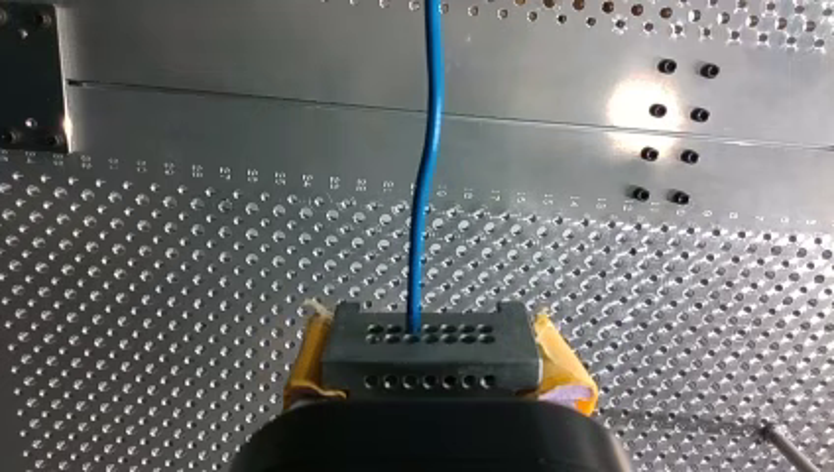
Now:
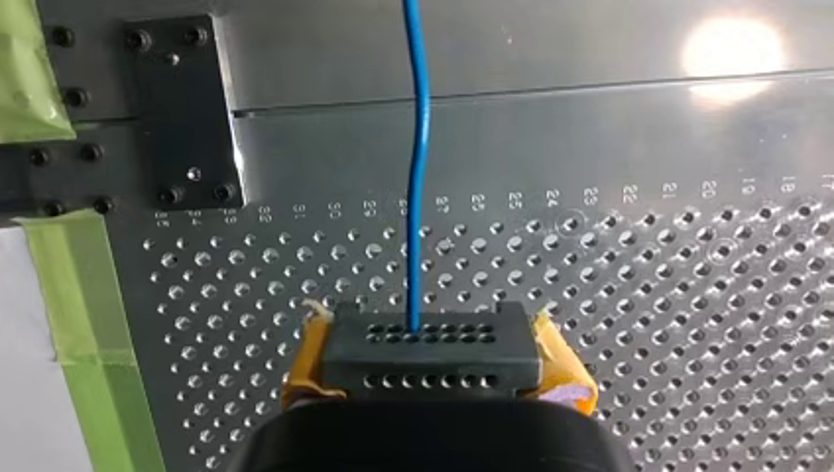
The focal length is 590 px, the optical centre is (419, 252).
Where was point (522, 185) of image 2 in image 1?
[286, 166]
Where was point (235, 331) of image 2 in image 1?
[55, 253]
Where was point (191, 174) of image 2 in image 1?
[29, 122]
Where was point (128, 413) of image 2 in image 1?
out of view
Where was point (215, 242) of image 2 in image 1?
[44, 179]
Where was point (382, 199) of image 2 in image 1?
[180, 162]
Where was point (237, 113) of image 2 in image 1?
[71, 81]
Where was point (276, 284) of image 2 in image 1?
[92, 218]
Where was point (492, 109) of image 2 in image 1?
[266, 106]
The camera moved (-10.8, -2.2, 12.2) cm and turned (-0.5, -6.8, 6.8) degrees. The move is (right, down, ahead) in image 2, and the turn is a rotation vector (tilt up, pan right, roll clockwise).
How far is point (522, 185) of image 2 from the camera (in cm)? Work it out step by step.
Match in image 1: (286, 166)
Lens distortion: small
Without the rotation = (286, 166) rotated by (0.5, 6.8, -6.8) degrees = (348, 174)
Disparity in x = 348 - 522 = -174 px
Pixels from centre = 348 - 419 = -71 px
Depth = (focal length * move right - pixels from centre * move ahead) / disparity = (590 * (-10.8) - (-71) * 12.2) / (-174) = (-6372 - (-866.2)) / (-174) = -5505.8 / (-174) = 31.6 cm
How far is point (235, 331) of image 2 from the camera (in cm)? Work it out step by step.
Match in image 1: (55, 253)
Lens distortion: small
Without the rotation = (55, 253) rotated by (0.5, 6.8, -6.8) degrees = (148, 284)
Disparity in x = 148 - 235 = -87 px
Pixels from centre = 148 - 419 = -271 px
Depth = (focal length * move right - pixels from centre * move ahead) / disparity = (590 * (-10.8) - (-271) * 12.2) / (-87) = (-6372 - (-3306.2)) / (-87) = -3065.8 / (-87) = 35.2 cm
